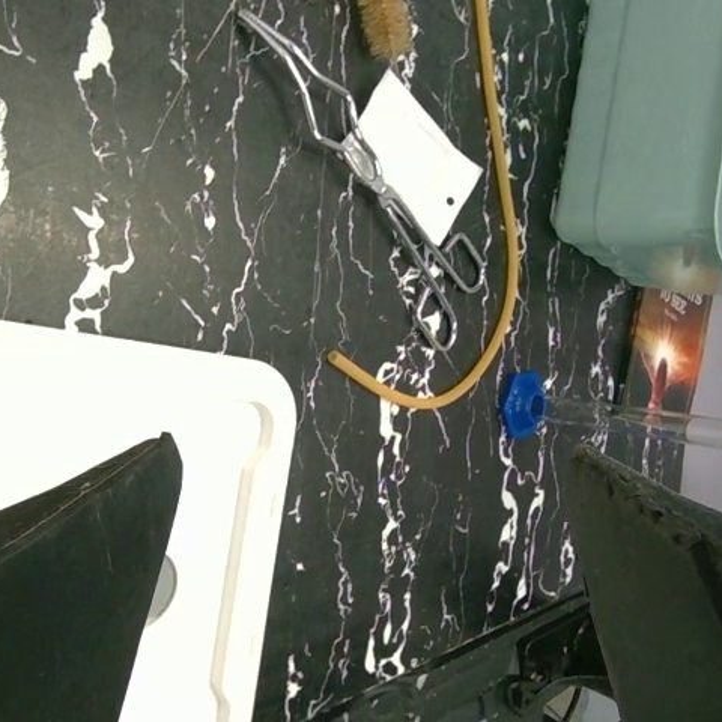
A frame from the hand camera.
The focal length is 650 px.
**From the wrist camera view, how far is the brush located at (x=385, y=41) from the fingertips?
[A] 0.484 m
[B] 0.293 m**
B

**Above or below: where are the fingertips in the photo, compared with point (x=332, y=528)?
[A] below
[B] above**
B

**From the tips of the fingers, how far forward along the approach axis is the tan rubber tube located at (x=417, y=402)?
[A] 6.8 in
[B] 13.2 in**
A

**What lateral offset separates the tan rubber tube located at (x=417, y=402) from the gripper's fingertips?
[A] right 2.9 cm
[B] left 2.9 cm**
A

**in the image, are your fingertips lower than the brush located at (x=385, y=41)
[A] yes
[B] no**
A

